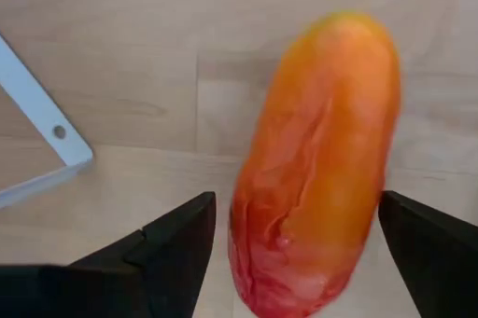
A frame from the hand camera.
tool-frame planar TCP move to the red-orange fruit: 0.005 m to the right, 0.020 m up
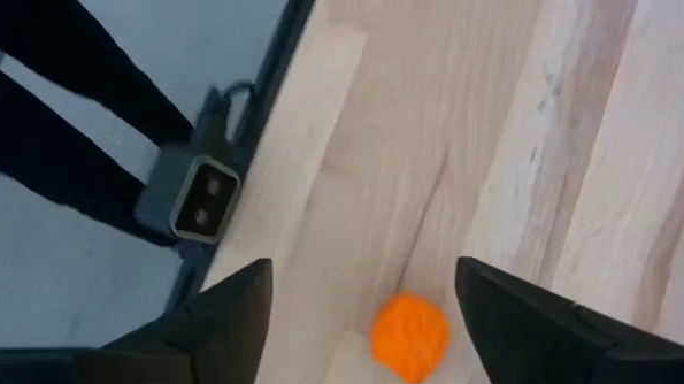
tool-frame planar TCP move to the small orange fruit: 0.029 m to the right, 0.061 m down
